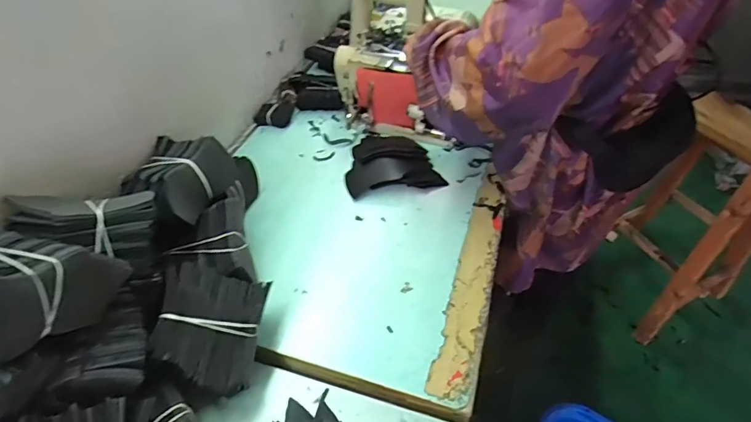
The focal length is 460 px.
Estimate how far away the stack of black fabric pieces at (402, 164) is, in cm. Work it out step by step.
Edge pixels: (347, 189), (441, 175)
True size: about 18.9 cm
Apparent size = sqrt((441 - 347)^2 + (189 - 175)^2) = 95 px
Distance from the camera = focal length * true size / apparent size = 460 * 18.9 / 95 = 91.5 cm
